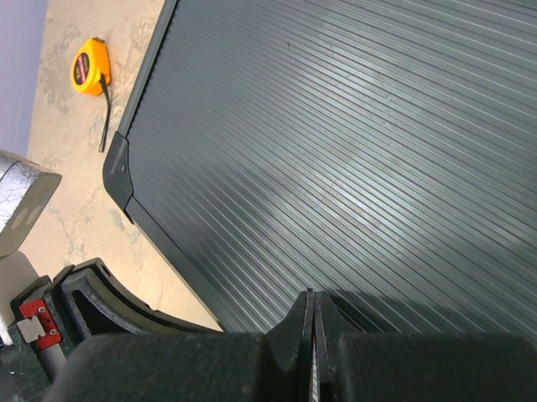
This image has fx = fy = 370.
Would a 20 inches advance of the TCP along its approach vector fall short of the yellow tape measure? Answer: no
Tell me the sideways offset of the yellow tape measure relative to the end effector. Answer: 10.5 inches left
